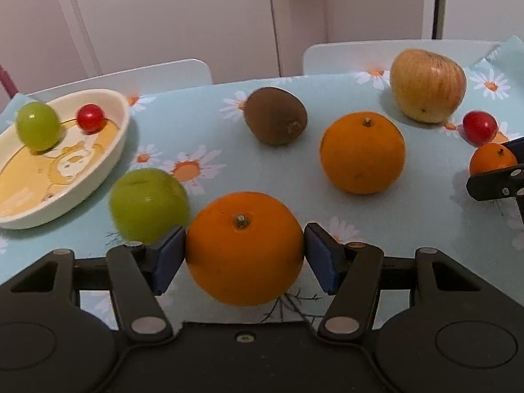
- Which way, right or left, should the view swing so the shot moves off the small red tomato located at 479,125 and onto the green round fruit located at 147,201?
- left
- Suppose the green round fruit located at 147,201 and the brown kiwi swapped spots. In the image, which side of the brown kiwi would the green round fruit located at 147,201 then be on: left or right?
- right
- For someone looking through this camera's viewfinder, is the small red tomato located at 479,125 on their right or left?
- right
